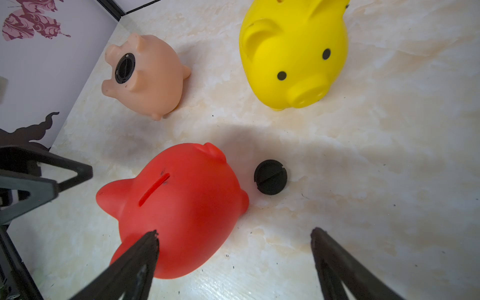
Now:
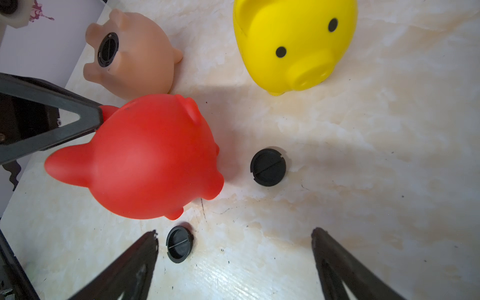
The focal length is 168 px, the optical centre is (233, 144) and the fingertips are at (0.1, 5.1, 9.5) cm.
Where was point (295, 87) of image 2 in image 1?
[294, 105]
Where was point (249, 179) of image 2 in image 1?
[253, 188]
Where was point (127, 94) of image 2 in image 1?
[140, 108]
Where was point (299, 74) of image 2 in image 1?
[298, 94]
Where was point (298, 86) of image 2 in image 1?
[297, 104]
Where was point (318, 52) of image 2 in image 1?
[314, 76]
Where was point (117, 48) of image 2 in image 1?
[133, 67]
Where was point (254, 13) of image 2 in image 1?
[258, 44]
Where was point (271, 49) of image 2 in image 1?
[273, 73]
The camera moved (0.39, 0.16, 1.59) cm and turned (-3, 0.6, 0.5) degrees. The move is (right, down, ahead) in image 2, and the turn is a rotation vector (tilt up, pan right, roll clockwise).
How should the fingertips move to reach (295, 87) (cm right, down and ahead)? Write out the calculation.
In image 1: (294, 105)
Lens distortion: small
With the camera's turn undone = (294, 105) rotated by (3, -0.6, -0.5) degrees = (292, 95)
Disparity in y = 95 - 87 = 8 px, too small to triangulate
Depth by eye ≈ 14.9 cm
Right of the camera ≈ 5.5 cm
Down from the camera ≈ -4.7 cm
Offset = (right, down, depth) - fingertips = (5.5, -4.7, 14.9) - (0.1, 5.1, 9.5) = (5.4, -9.8, 5.4) cm
If I closed now, would that point be between the fingertips? no
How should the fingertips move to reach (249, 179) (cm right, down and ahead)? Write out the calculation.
In image 1: (253, 188)
Lens distortion: small
With the camera's turn undone = (253, 188) rotated by (3, -0.6, -0.5) degrees = (251, 179)
Disparity in x = 251 - 249 = 2 px, too small to triangulate
Depth by eye ≈ 19.0 cm
Right of the camera ≈ 1.8 cm
Down from the camera ≈ 3.7 cm
Offset = (right, down, depth) - fingertips = (1.8, 3.7, 19.0) - (0.1, 5.1, 9.5) = (1.7, -1.4, 9.5) cm
If I closed now, would that point be between the fingertips? no
